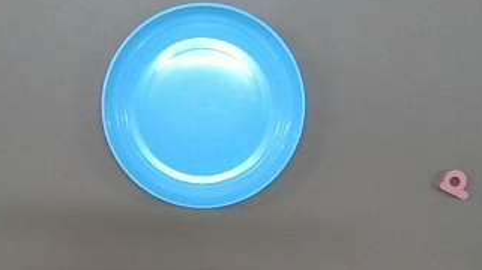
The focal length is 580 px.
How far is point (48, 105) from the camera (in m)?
0.587
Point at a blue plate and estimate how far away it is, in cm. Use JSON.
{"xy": [203, 96], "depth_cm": 57.9}
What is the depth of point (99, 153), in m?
0.597
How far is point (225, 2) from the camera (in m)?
0.567
